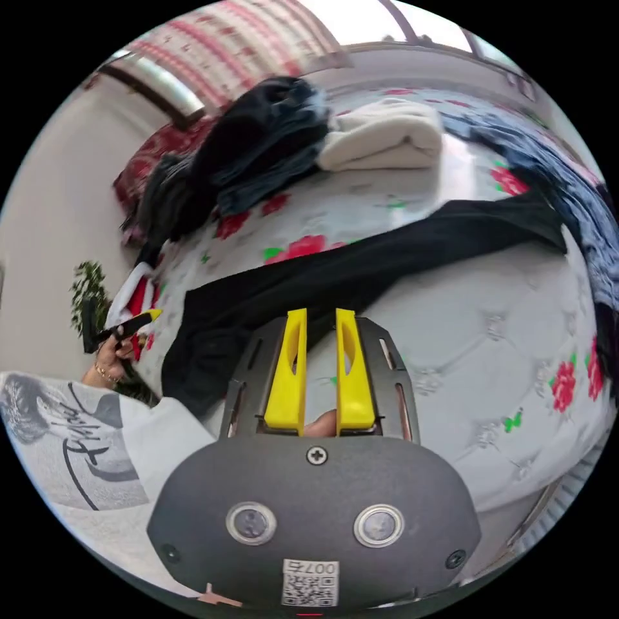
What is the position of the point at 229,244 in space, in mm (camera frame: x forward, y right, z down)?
(459, -231, -201)

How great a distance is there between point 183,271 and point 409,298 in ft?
2.298

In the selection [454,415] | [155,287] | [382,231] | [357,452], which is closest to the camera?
[357,452]

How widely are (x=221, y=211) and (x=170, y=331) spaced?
407 mm

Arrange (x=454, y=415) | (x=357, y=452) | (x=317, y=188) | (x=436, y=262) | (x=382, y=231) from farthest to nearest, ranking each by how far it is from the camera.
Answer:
(x=317, y=188) → (x=382, y=231) → (x=436, y=262) → (x=454, y=415) → (x=357, y=452)

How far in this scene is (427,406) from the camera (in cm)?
17.6

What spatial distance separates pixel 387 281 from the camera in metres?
0.235

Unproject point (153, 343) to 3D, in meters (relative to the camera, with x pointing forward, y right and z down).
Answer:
(0.530, -0.603, 0.107)

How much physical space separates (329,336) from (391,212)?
9.54 inches

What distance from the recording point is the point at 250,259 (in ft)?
1.278

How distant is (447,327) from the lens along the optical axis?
19.1 cm

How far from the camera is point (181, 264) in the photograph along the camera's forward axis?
1.926ft

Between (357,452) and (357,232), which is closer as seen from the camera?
(357,452)

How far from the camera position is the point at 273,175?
1.257 feet

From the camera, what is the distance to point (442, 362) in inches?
7.23

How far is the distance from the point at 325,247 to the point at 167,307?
599 mm

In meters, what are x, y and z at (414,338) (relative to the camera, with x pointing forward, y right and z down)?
(0.207, 0.131, 0.030)

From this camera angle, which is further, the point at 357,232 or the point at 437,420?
the point at 357,232

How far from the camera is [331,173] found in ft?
1.223

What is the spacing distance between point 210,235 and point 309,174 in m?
0.384

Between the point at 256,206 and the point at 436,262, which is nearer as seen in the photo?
the point at 436,262

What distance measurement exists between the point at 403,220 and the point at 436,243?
0.281 feet

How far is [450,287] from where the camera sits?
201 mm
